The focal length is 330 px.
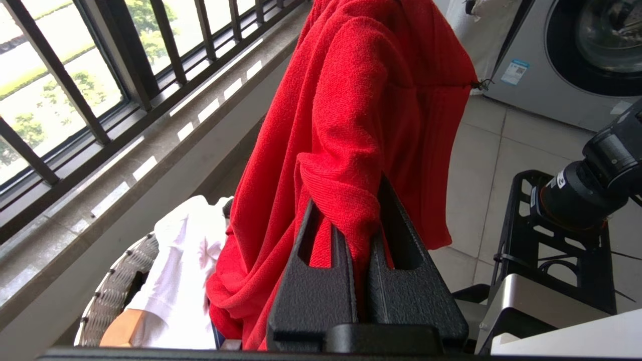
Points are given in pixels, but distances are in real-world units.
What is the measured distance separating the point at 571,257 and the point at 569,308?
5.44 inches

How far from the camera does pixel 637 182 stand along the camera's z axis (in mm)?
446

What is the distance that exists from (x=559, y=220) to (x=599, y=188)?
79 millimetres

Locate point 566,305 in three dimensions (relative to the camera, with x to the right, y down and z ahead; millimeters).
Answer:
(350, 171, 456)

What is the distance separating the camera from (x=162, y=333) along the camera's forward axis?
54.5cm

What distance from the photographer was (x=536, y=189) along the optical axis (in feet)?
1.889

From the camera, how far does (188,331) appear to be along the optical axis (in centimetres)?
54.2

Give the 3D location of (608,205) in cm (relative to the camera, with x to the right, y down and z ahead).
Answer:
(44.0, 3.1, 48.9)

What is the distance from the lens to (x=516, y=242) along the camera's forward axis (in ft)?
1.778

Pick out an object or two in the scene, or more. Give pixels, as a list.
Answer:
- laundry basket (108, 295)

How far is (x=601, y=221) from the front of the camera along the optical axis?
530 millimetres

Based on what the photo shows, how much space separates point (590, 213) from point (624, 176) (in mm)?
82

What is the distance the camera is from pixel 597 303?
1.627 feet

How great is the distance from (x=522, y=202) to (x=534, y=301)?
0.684ft

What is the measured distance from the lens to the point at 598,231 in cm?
55.1
